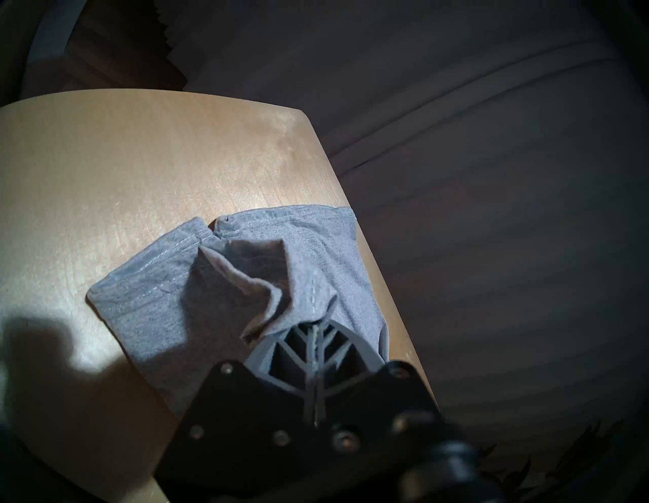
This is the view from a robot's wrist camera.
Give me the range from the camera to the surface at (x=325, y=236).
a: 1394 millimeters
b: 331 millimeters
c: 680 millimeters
b
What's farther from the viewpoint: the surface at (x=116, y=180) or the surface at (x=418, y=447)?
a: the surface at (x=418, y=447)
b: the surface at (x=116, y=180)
b
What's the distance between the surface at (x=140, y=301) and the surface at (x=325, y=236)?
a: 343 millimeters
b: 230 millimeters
b
